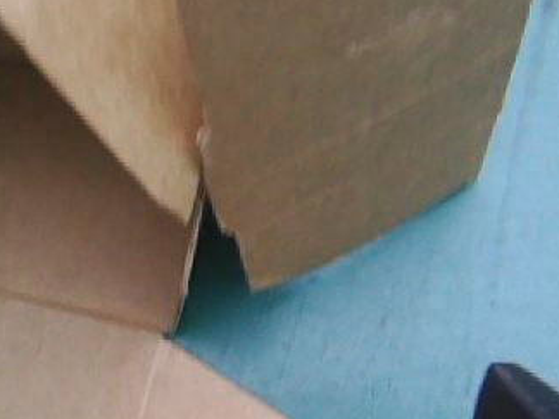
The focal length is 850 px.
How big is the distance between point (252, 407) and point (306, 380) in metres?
0.023

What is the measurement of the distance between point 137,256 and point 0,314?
0.060m

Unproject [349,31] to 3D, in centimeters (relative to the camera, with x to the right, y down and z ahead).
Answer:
(1.6, -4.2, 20.3)

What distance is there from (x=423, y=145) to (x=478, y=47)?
0.045 meters

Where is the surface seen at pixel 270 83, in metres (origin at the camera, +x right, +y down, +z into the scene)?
(-0.002, -0.030, 0.203)

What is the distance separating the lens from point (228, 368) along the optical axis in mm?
326

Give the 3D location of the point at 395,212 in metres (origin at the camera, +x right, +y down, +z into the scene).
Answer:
(0.043, 0.001, 0.320)

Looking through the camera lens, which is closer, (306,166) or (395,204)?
(306,166)

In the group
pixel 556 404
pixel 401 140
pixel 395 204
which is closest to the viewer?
pixel 556 404

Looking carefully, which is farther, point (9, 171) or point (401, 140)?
point (9, 171)

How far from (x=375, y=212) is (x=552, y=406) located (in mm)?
202

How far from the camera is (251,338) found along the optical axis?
32.9 centimetres

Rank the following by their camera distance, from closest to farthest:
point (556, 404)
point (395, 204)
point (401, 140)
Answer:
point (556, 404) → point (401, 140) → point (395, 204)

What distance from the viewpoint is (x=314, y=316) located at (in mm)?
329

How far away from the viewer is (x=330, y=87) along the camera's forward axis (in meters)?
0.219

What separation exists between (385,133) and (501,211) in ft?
0.309

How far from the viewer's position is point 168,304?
0.333 m

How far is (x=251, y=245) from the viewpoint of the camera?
0.274 meters

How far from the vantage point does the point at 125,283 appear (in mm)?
337

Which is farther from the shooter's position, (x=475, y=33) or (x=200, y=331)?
(x=200, y=331)

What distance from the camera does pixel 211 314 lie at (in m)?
0.333

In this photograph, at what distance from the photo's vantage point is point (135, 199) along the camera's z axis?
0.347 metres
